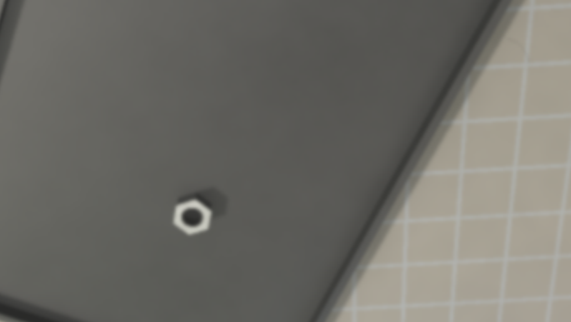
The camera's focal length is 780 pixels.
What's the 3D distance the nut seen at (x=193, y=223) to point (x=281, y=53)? 2.9 in
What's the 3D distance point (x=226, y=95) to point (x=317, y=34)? 1.5 in
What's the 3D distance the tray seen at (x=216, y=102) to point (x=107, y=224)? 2.6 in
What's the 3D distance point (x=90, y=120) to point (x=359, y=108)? 3.8 in
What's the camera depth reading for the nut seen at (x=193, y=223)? 11.7 in
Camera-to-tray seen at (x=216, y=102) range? 11.1 in
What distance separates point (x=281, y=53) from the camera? 10.8 in
